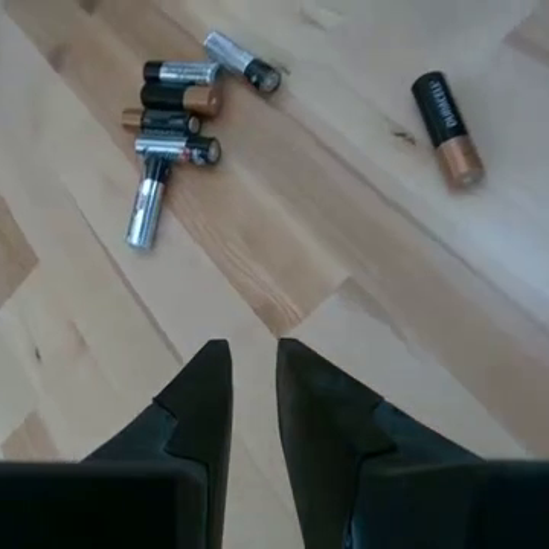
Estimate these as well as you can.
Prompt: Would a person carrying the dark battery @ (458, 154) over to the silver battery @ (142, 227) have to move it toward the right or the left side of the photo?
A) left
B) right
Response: A) left

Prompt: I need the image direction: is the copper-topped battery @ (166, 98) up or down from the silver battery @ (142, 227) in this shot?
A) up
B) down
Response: A) up

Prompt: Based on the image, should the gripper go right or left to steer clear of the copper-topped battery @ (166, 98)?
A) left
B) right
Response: B) right

